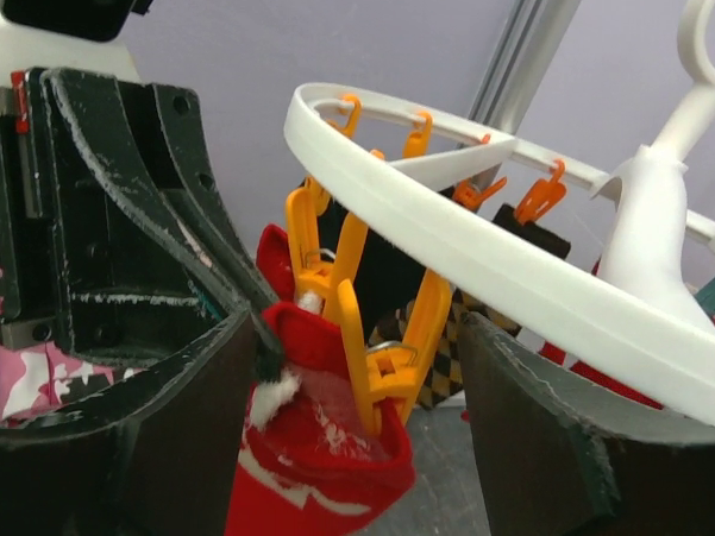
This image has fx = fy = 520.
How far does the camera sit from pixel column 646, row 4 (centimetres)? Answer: about 55.1 cm
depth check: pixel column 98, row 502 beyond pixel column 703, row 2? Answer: no
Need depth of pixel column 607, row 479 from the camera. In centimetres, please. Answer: about 6.1 cm
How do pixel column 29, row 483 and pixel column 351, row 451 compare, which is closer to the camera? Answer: pixel column 29, row 483
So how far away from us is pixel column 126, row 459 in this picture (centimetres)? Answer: about 7.0 cm
